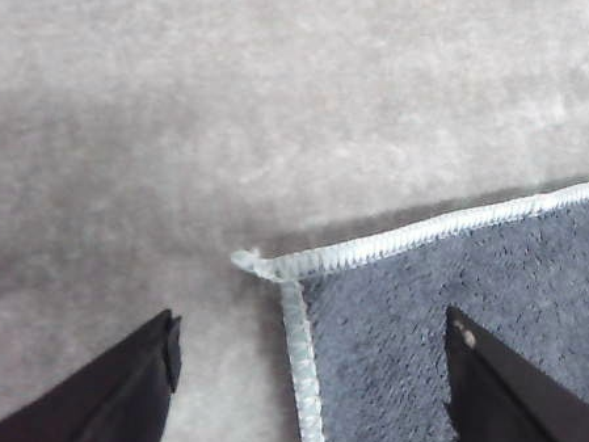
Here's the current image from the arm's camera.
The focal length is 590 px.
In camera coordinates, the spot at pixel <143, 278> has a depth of 14.0 cm.
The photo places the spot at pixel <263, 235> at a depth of 15.4 cm.
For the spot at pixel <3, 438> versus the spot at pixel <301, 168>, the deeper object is the spot at pixel <301, 168>.
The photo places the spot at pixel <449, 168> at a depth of 18.3 cm.
